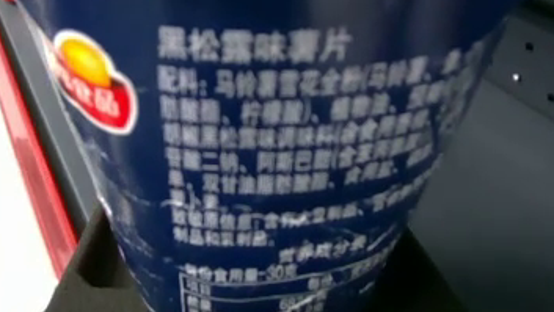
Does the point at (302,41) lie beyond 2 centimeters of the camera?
Yes.

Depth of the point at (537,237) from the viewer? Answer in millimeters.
The camera is separated from the point at (537,237) by 281 millimeters.

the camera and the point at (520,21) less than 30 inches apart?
Yes.

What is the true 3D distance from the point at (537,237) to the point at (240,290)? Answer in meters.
The segment joining the point at (537,237) and the point at (240,290) has a length of 0.256 meters.

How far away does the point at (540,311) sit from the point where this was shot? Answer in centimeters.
Relative to the camera, the point at (540,311) sits at a depth of 25.3 centimeters.

